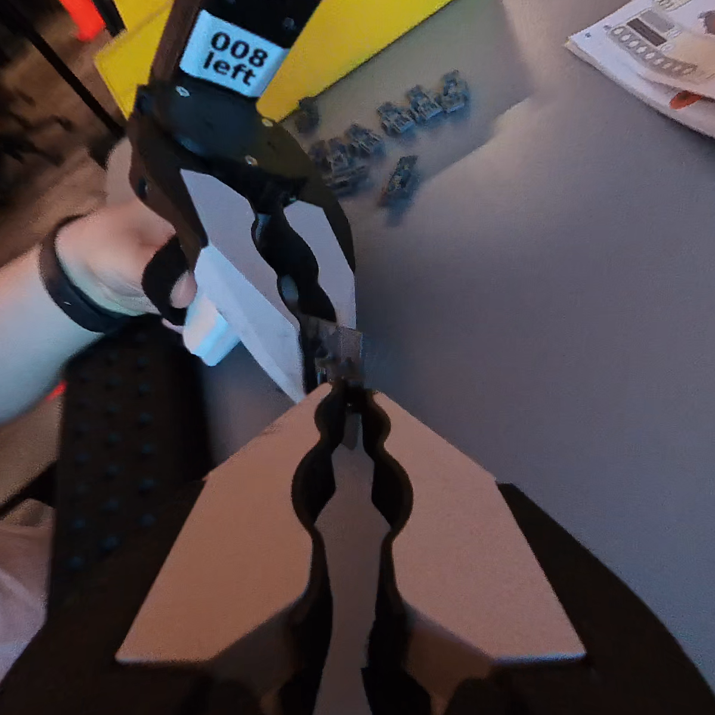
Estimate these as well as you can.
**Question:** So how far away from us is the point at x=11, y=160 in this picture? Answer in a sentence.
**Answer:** The point at x=11, y=160 lies at roughly 137.1 inches from the camera.

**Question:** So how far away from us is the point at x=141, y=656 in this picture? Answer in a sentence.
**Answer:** The point at x=141, y=656 lies at roughly 2.3 inches from the camera.

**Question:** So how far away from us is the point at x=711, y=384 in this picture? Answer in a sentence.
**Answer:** The point at x=711, y=384 lies at roughly 6.6 inches from the camera.

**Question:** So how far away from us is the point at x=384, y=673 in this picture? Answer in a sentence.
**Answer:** The point at x=384, y=673 lies at roughly 6.2 inches from the camera.

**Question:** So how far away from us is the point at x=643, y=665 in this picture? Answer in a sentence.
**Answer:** The point at x=643, y=665 lies at roughly 2.2 inches from the camera.

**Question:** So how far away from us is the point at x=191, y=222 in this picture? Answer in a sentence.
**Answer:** The point at x=191, y=222 lies at roughly 7.1 inches from the camera.

